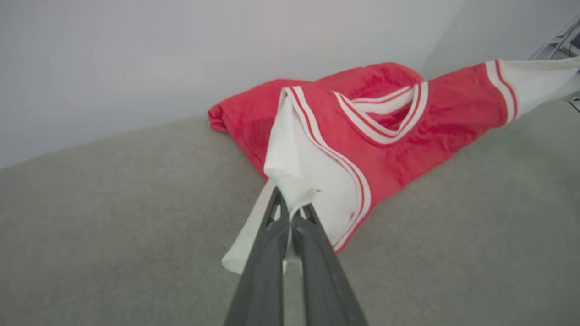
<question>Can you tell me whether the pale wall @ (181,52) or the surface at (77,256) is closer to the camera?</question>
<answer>the surface at (77,256)</answer>
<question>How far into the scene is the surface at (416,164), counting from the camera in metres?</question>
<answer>approx. 0.313 m</answer>
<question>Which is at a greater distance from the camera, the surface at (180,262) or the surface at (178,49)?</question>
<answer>the surface at (178,49)</answer>
